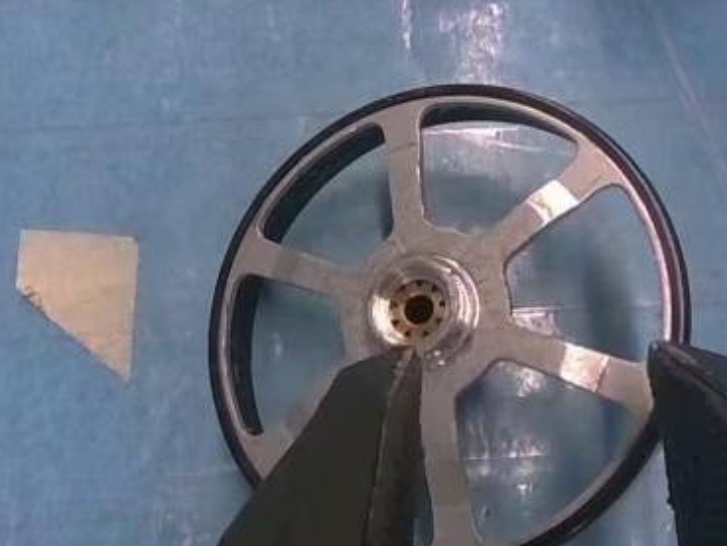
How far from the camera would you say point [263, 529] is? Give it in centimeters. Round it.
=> 7 cm.
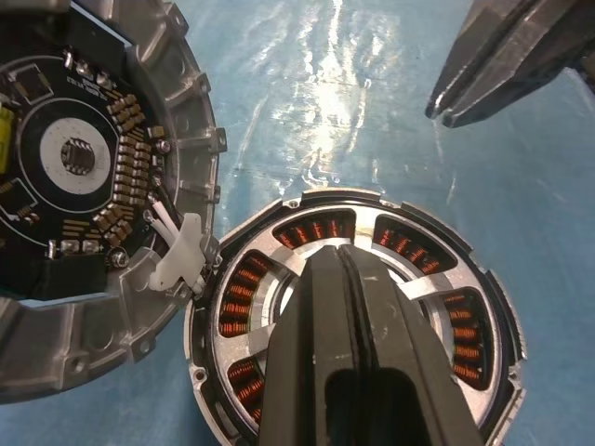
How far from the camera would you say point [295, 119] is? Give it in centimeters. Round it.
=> 22 cm.
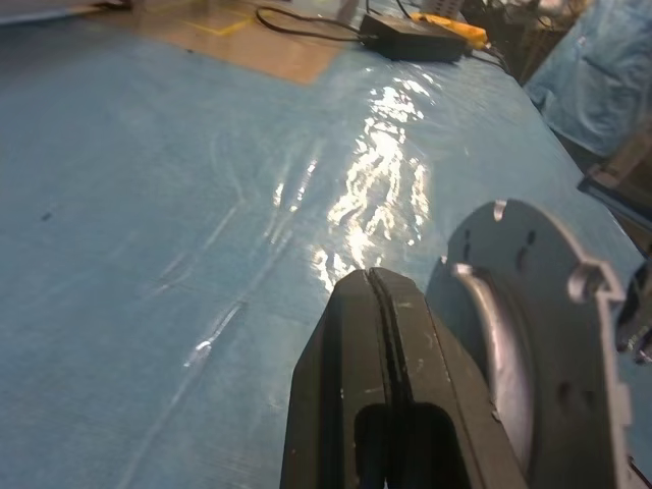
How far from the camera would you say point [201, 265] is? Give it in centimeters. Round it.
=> 22 cm.
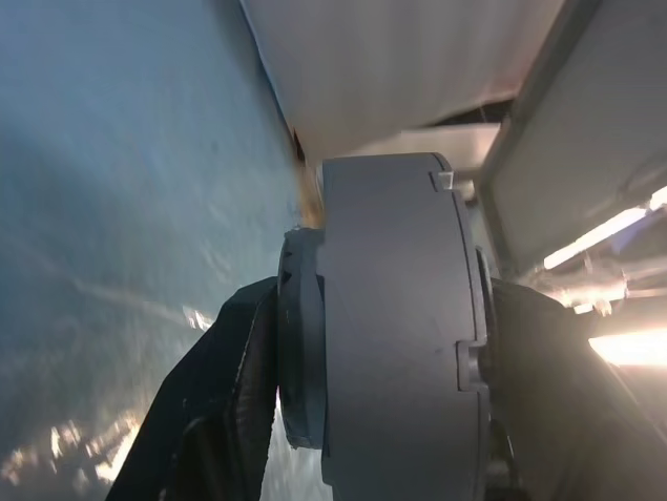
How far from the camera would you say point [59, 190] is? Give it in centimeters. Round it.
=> 12 cm.
